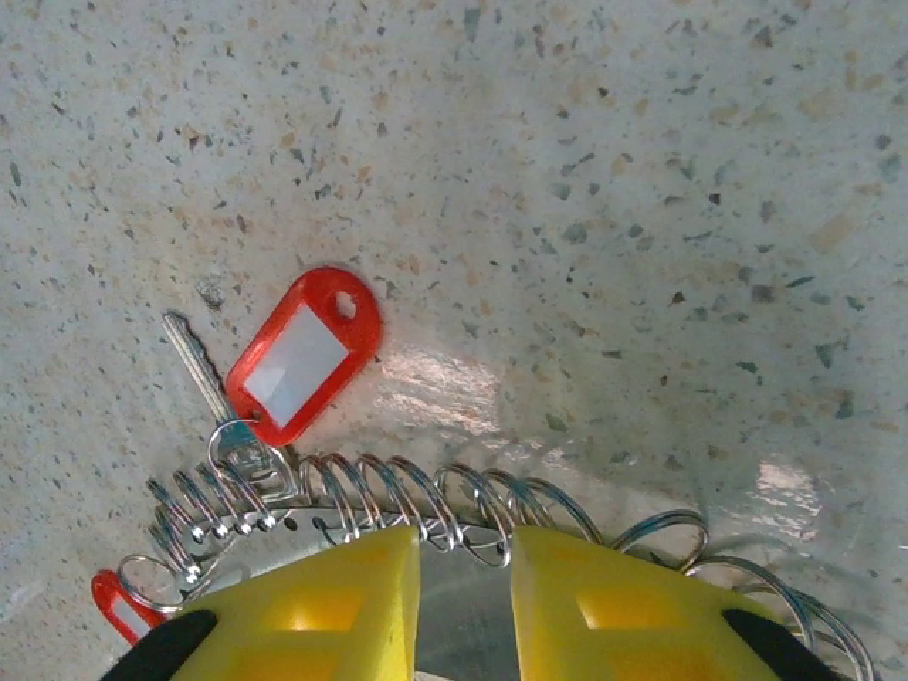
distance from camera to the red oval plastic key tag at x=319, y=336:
116 millimeters.
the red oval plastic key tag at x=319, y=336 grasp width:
22 millimeters.
